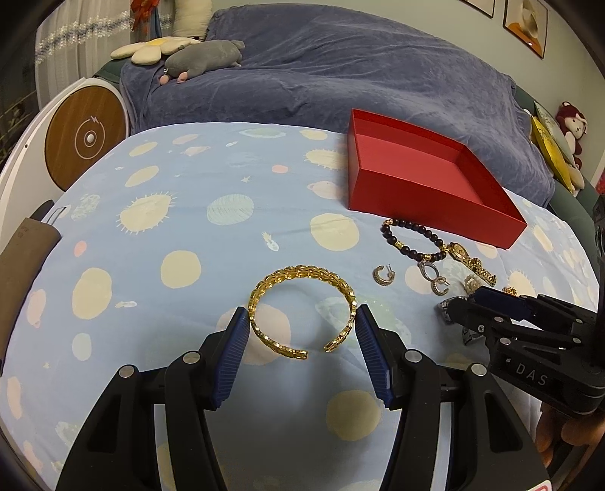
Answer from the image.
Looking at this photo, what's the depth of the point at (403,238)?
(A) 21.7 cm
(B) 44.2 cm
(A) 21.7 cm
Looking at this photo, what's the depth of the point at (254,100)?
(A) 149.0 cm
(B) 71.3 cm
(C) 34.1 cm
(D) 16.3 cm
(B) 71.3 cm
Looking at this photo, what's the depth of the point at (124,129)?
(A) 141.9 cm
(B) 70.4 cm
(B) 70.4 cm
